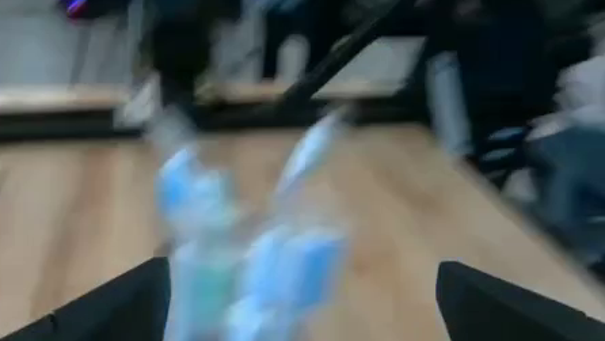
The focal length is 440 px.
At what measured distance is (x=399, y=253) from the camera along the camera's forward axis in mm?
470

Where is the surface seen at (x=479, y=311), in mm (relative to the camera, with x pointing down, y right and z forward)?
(29, 36, 90)

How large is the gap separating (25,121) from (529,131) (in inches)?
32.70

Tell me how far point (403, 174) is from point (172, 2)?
1.285 feet

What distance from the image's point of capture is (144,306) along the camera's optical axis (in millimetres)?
84

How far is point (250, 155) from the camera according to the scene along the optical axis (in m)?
0.62

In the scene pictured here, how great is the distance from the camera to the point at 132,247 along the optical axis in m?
0.43

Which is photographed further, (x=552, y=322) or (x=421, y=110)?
(x=421, y=110)

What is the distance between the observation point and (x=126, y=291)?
81mm

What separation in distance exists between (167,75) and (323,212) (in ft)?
0.86

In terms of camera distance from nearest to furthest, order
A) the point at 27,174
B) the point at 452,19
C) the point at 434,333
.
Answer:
the point at 434,333 → the point at 27,174 → the point at 452,19

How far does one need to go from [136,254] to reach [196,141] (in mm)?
245

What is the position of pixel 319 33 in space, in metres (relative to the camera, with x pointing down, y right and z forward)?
(-0.323, 0.037, 1.074)

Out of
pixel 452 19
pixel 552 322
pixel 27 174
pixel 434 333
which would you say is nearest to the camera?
pixel 552 322

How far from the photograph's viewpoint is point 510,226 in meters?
0.54

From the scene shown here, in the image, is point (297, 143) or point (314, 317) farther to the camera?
point (297, 143)

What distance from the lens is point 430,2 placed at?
2.166 feet

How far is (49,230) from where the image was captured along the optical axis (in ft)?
1.46

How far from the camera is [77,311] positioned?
0.07 meters

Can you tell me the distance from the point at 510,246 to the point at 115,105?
1.890 ft

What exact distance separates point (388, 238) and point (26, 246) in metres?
0.38

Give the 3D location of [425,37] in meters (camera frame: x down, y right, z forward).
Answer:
(-0.199, 0.182, 0.692)

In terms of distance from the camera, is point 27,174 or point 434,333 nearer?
point 434,333
